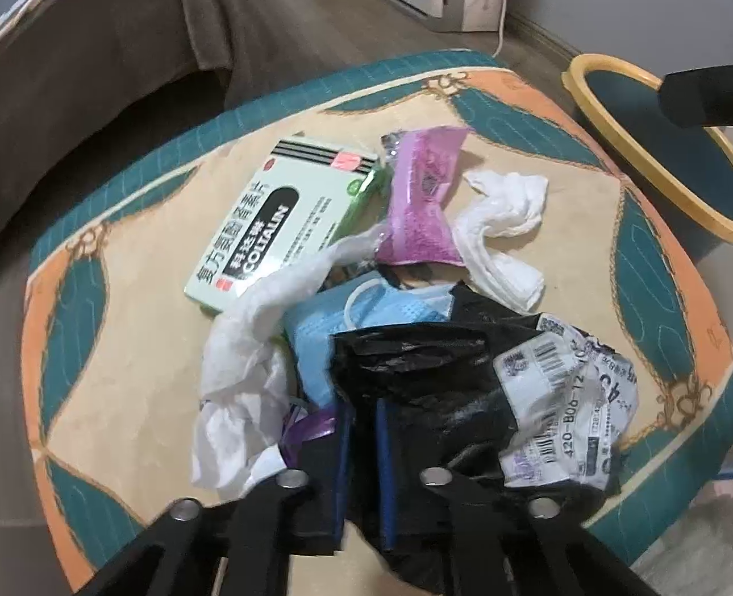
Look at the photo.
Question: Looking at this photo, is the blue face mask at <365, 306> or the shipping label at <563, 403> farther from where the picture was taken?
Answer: blue face mask

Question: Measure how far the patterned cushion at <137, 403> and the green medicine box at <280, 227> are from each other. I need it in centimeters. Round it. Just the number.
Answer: 13

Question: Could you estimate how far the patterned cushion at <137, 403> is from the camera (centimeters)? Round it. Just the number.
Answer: 17

